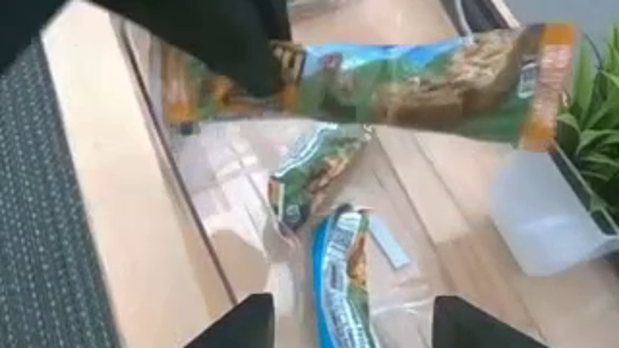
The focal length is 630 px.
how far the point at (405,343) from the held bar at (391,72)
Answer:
18 centimetres
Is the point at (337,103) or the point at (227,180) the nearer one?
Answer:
the point at (337,103)
